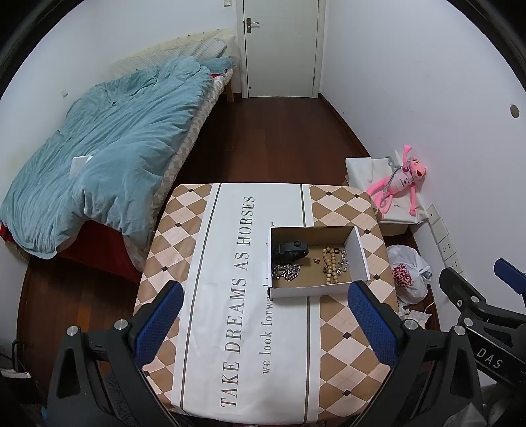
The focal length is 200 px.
The worktop is at a depth of 0.321 m.
Given the open cardboard box and the rumpled blue duvet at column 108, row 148, the farther one from the lens is the rumpled blue duvet.
At its longest, the black case measures roughly 0.076 m.
